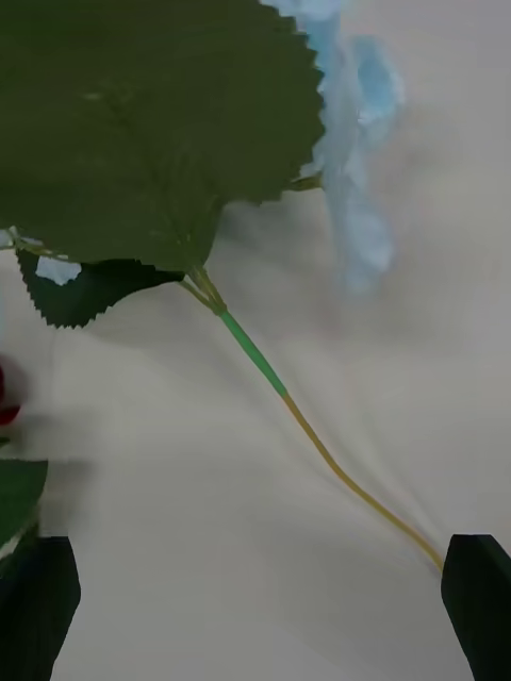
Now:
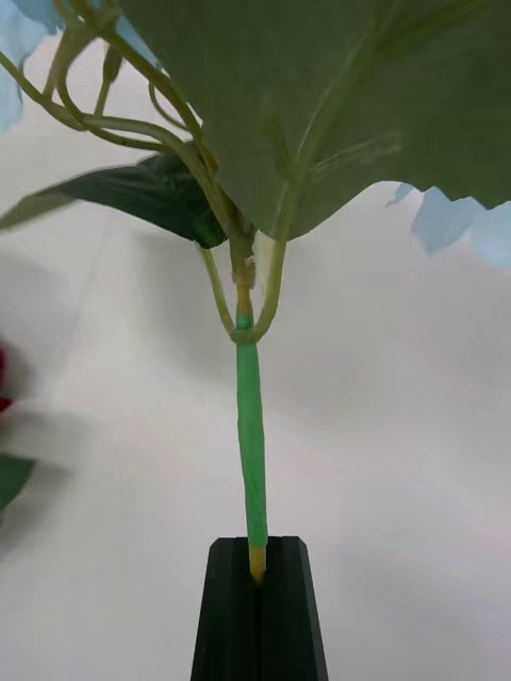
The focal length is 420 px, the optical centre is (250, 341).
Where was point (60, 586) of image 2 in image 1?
[105, 571]
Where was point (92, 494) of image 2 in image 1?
[111, 481]
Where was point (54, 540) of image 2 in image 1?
[89, 529]
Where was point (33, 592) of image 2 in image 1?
[84, 579]
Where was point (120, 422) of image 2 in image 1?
[120, 408]
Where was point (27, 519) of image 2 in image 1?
[60, 515]
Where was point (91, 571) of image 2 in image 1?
[129, 553]
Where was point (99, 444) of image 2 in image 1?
[106, 433]
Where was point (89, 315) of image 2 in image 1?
hidden
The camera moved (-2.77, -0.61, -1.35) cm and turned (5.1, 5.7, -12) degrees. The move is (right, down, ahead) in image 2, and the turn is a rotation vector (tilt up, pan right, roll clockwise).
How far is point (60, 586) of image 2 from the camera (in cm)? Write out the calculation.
Match in image 1: (105, 571)
Lens distortion: small
Without the rotation = (105, 571) rotated by (-5.1, -5.7, 12) degrees = (-7, 590)
Shift in x = -7 - 60 = -67 px
Pixels from centre = -7 - 250 = -257 px
Depth = (focal length · move right - pixels from centre · move ahead) / shift = (420 · (-2.77) - (-257) · (-1.35)) / (-67) = (-1163.4 - 346.95) / (-67) = -1510.35 / (-67) = 22.5 cm
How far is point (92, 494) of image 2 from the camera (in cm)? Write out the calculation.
Match in image 1: (111, 481)
Lens distortion: small
Without the rotation = (111, 481) rotated by (-5.1, -5.7, 12) degrees = (25, 491)
Shift in x = 25 - 92 = -67 px
Pixels from centre = 25 - 250 = -225 px
Depth = (focal length · move right - pixels from centre · move ahead) / shift = (420 · (-2.77) - (-225) · (-1.35)) / (-67) = (-1163.4 - 303.75) / (-67) = -1467.15 / (-67) = 21.9 cm
